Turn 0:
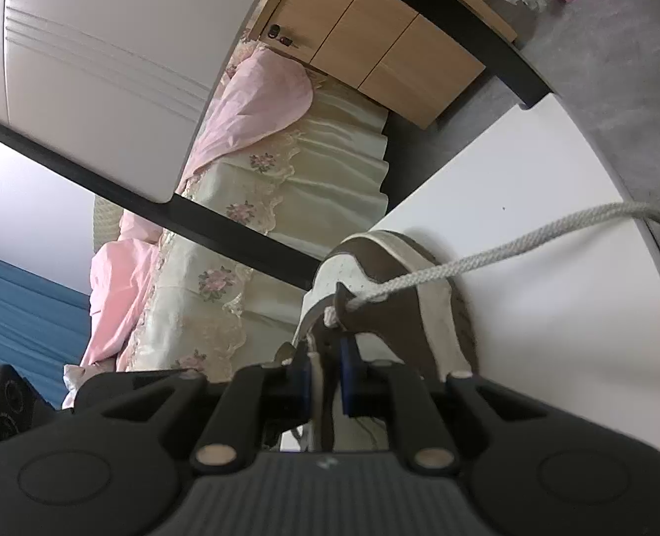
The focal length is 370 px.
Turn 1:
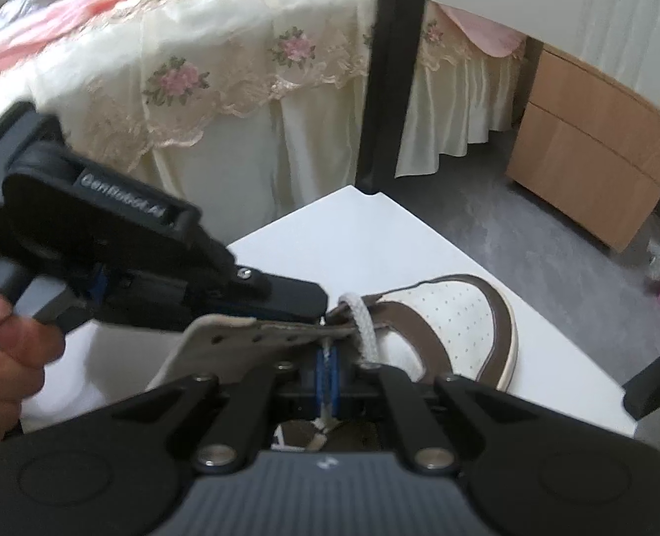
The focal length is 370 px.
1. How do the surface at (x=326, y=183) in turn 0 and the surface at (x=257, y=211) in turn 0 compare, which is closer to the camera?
surface at (x=257, y=211) in turn 0
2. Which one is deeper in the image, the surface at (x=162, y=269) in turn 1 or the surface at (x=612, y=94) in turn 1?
surface at (x=612, y=94) in turn 1
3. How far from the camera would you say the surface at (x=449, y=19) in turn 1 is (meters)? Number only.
0.543
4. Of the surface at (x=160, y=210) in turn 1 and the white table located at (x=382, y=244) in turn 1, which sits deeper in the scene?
white table located at (x=382, y=244) in turn 1
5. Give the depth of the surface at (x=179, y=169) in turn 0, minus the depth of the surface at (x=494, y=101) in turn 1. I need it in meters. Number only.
-0.513
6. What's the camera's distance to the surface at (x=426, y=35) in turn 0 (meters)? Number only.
0.748
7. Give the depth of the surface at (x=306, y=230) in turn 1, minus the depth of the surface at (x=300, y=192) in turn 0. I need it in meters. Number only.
-0.446
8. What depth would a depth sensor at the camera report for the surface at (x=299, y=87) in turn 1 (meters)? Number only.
0.414
